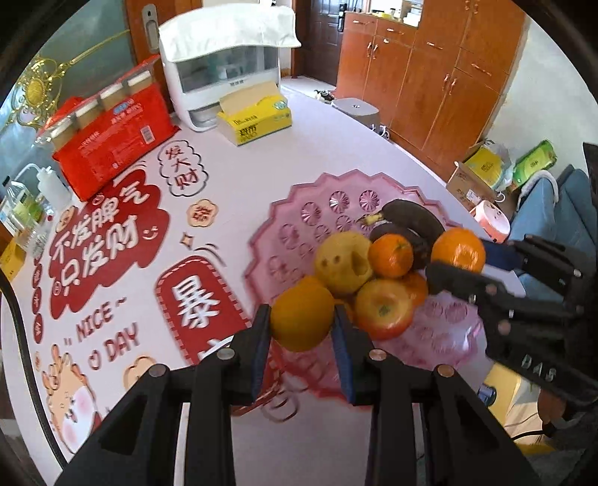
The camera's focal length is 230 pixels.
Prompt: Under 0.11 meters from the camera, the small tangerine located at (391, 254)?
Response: no

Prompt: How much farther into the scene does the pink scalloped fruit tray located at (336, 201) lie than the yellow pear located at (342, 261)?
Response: About 0.062 meters further away.

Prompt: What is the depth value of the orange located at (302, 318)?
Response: Roughly 0.103 meters from the viewpoint.

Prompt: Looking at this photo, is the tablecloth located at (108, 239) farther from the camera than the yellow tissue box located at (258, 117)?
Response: no

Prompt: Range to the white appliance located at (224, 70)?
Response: Roughly 0.354 meters from the viewpoint.

